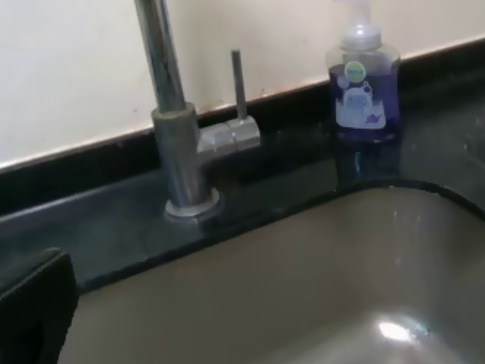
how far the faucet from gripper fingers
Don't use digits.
thirty-three centimetres
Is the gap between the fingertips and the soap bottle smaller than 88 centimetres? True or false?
true
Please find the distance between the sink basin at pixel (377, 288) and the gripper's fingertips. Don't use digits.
forty-three centimetres
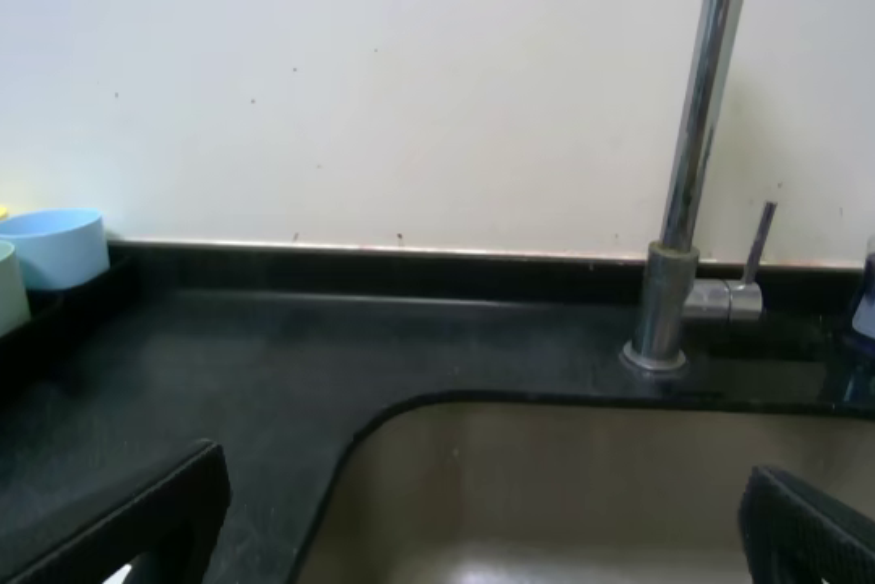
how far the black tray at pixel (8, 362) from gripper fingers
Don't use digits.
forty-three centimetres
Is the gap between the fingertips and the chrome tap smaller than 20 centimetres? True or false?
false
